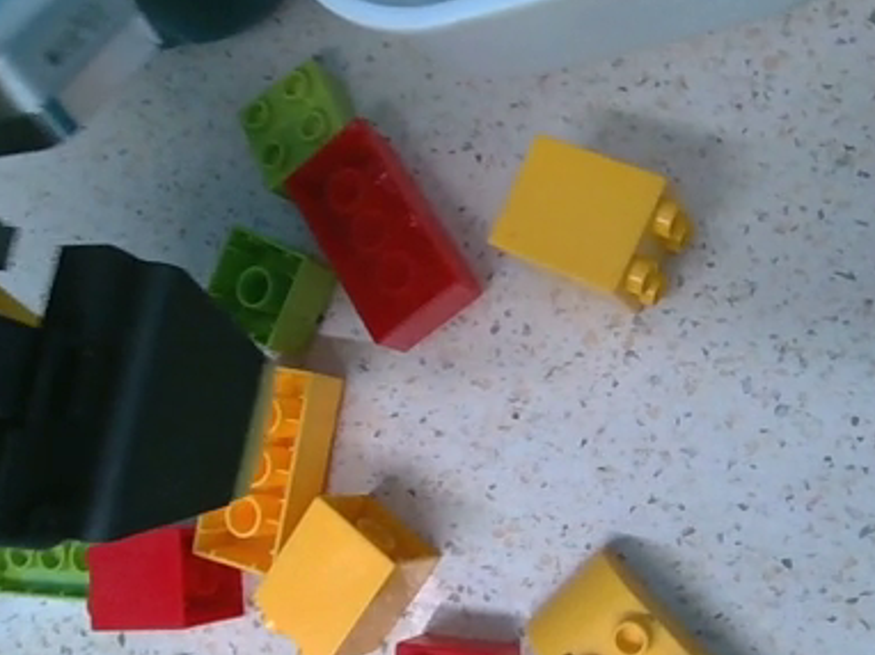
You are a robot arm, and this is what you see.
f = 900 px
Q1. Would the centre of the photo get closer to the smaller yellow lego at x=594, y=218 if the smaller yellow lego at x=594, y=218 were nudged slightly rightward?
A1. No

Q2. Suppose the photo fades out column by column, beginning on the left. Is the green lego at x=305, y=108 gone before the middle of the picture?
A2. Yes

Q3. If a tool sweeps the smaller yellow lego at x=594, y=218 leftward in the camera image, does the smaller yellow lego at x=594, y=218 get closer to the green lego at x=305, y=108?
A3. Yes

